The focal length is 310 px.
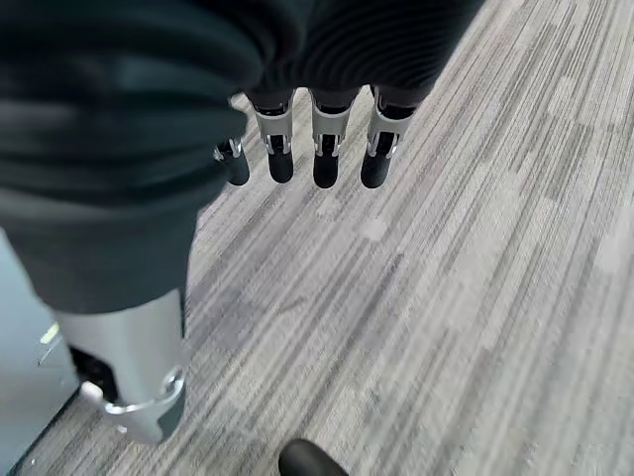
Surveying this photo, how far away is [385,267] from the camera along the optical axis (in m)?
0.55

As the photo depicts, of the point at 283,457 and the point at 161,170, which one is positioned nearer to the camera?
the point at 161,170

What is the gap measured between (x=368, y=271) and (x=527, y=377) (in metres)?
0.27

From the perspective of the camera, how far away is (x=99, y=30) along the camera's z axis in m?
0.04

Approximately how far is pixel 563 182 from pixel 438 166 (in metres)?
0.21

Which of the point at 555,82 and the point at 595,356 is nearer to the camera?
the point at 595,356

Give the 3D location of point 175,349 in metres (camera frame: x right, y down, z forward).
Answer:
(-0.029, 0.022, 0.071)

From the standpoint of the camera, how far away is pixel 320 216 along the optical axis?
0.61 meters

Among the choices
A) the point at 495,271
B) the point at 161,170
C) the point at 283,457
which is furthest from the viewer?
the point at 495,271

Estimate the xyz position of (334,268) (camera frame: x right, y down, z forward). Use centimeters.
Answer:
(5.8, 2.7, 55.6)

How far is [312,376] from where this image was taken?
490mm

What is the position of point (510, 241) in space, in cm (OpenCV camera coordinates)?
(35.4, -2.0, 53.4)

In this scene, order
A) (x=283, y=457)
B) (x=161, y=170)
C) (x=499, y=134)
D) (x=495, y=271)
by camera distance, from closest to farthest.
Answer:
(x=161, y=170) → (x=283, y=457) → (x=495, y=271) → (x=499, y=134)

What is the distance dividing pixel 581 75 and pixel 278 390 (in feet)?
2.91

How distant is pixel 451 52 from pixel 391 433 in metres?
0.49

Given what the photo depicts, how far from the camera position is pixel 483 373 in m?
0.46

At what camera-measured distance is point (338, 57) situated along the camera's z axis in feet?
0.22

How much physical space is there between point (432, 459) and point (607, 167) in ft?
1.96

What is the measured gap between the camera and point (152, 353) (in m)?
0.06

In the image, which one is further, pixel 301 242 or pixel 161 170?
pixel 301 242

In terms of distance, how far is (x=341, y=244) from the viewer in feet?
1.89

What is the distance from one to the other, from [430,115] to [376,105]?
0.68 meters

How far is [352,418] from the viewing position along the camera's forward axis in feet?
1.52
